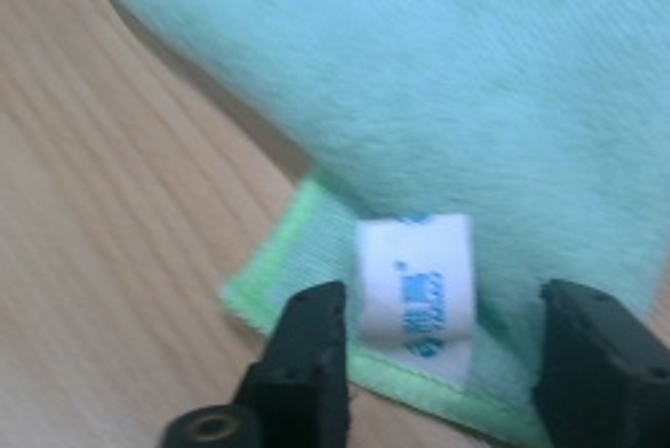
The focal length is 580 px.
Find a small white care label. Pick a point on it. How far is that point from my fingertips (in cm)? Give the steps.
Where the fingertips would meet: pixel (441, 328), depth ≈ 11.2 cm
Small white care label: pixel (414, 248), depth ≈ 10.0 cm
Ahead = object depth − fingertip depth = 10.0 − 11.2 = -1.2 cm
Right of the fingertips ≈ -0.6 cm
Down from the fingertips ≈ -1.4 cm
Total distance = √(ahead² + right² + down²) = √((-1.2)² + (-0.6)² + (-1.4)²) = 1.9 cm
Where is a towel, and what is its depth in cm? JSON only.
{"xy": [494, 97], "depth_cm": 12.4}
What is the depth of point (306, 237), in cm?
12.5
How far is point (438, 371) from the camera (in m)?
0.109
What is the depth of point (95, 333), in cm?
12.9
